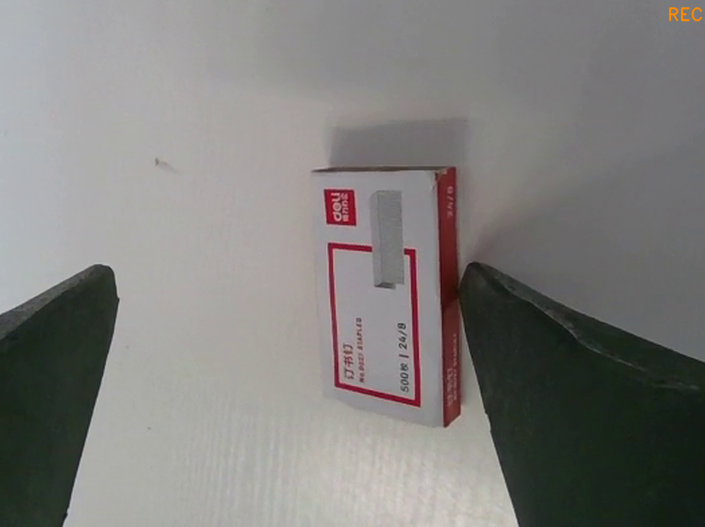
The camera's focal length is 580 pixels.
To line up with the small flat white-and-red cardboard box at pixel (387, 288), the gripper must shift right.
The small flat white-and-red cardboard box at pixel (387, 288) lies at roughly 15.3cm from the camera.
